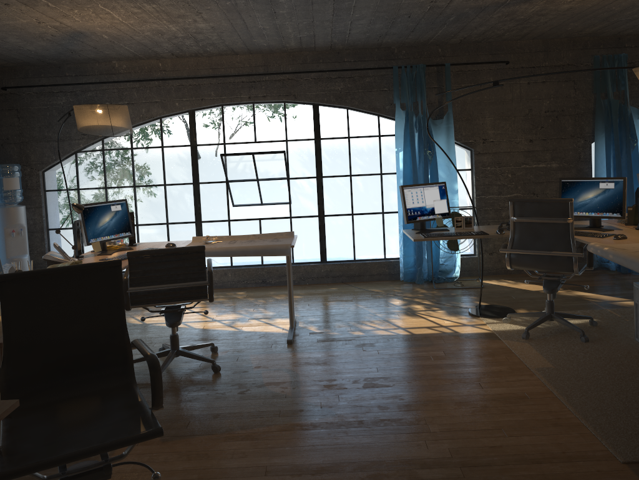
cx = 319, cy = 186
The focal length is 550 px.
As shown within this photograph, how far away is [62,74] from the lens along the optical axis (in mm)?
5924

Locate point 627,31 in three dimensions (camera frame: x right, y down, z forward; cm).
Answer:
(318, -160, 570)

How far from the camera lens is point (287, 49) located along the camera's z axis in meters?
5.71

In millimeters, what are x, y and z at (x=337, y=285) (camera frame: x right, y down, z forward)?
(191, 1061, 5919)

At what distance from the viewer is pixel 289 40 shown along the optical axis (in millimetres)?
5294

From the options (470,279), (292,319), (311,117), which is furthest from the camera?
(311,117)

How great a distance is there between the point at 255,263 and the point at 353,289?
54.8ft

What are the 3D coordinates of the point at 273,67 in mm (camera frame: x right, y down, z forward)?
(-492, -1270, 5907)

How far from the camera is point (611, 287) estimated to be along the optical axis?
5.26 m

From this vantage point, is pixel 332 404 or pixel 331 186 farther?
pixel 331 186

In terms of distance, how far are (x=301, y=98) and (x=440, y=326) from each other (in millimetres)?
2826

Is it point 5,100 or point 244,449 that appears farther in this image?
point 5,100

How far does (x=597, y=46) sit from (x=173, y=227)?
17.0 meters

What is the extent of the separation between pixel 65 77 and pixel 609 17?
18.0ft

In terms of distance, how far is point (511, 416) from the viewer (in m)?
2.85

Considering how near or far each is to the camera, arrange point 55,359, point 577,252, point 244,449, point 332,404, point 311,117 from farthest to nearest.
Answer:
point 311,117
point 577,252
point 332,404
point 244,449
point 55,359

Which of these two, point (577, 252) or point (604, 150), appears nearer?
point (577, 252)

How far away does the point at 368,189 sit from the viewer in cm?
1746

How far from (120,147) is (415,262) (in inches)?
1063

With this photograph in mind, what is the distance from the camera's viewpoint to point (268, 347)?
4.08 metres

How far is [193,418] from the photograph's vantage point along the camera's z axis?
9.86 feet

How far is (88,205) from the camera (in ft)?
13.5

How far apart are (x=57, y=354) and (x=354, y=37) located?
13.2 feet
